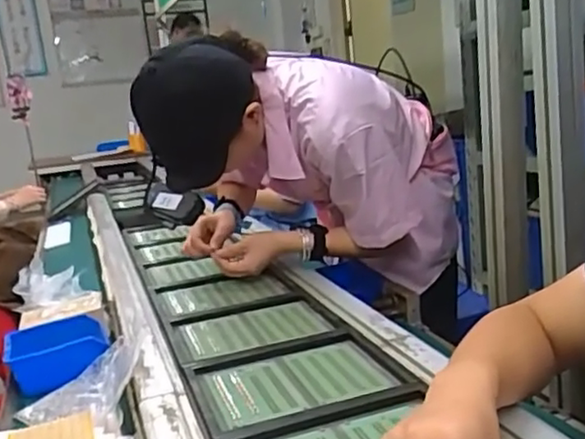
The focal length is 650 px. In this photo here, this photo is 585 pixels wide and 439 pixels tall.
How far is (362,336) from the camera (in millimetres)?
792

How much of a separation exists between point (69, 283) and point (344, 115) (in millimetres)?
657

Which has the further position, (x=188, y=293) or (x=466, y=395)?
(x=188, y=293)

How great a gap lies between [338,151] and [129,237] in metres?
0.692

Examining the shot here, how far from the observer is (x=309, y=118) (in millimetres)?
990

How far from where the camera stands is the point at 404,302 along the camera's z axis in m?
1.088

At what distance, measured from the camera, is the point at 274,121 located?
1.004 metres

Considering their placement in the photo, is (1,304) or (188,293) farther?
(1,304)

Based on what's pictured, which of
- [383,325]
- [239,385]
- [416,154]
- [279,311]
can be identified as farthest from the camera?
[416,154]

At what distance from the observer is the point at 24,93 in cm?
251.1

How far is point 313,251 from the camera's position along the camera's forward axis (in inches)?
42.65

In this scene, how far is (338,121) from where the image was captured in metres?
0.979

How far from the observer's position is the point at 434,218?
120.0 centimetres

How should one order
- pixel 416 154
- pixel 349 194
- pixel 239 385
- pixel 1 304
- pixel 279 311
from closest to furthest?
pixel 239 385, pixel 279 311, pixel 349 194, pixel 416 154, pixel 1 304

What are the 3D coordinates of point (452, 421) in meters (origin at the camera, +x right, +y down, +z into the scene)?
(0.113, 0.142, 0.450)

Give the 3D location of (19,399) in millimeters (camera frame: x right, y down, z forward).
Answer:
(-364, 239, 876)

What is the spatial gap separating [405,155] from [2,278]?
4.687 feet

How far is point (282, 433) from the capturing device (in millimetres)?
608

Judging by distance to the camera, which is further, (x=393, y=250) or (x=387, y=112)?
(x=393, y=250)

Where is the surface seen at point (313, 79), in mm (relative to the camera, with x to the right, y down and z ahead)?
(33, -220, 1015)

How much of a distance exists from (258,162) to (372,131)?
0.210 m

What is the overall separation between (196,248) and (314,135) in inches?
11.16

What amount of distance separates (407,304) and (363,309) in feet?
0.757
